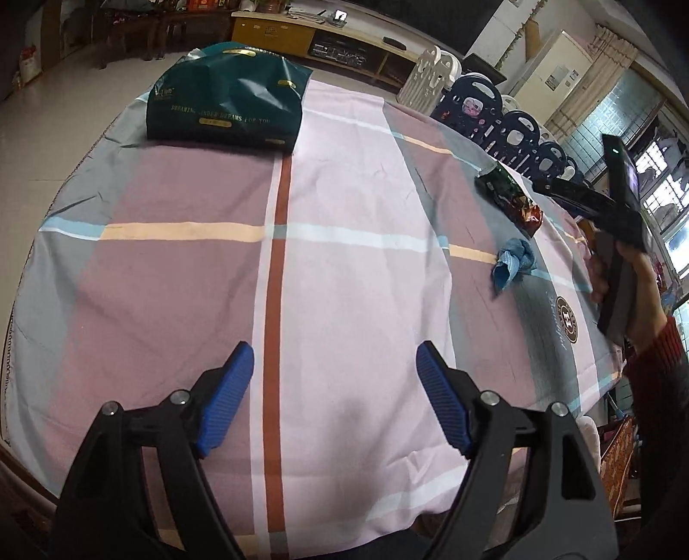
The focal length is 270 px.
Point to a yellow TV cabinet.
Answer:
(301, 32)

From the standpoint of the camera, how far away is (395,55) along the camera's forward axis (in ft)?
4.940

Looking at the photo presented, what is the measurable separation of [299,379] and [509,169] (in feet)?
2.059

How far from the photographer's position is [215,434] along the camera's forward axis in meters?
0.069

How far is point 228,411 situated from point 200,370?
6.0cm

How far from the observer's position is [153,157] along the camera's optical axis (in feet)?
0.601

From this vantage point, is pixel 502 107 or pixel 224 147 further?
pixel 502 107

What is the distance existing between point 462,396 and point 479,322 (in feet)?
0.556

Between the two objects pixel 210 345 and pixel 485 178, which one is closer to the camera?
pixel 210 345

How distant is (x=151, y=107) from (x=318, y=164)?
17.9cm

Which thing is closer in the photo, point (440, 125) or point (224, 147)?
point (224, 147)

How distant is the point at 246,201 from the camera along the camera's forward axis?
0.195m

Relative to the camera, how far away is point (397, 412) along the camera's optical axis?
0.152 meters

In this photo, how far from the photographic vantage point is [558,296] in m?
0.313

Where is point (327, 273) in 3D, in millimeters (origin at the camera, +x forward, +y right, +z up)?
(188, -4, 3)

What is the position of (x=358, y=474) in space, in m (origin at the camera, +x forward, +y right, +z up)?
(0.125, 0.015, -0.118)

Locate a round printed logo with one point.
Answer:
[566,321]

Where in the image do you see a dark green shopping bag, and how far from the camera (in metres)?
[228,103], 0.183 metres

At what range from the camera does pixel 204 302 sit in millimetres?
149

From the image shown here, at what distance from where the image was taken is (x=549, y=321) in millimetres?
271

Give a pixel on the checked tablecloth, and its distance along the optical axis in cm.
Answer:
(344, 301), 18.1 cm

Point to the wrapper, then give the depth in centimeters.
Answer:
(510, 198), 33.4 centimeters
